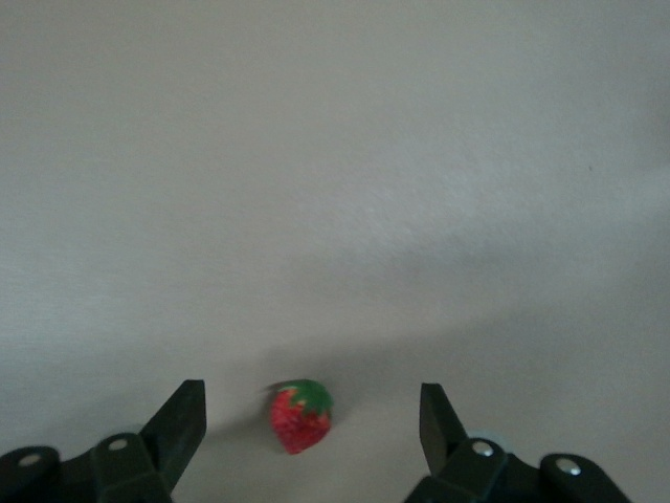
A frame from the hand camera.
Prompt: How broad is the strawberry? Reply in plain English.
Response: I'd estimate 0.031 m.

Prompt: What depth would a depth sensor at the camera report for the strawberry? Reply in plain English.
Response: Somewhere near 0.194 m.

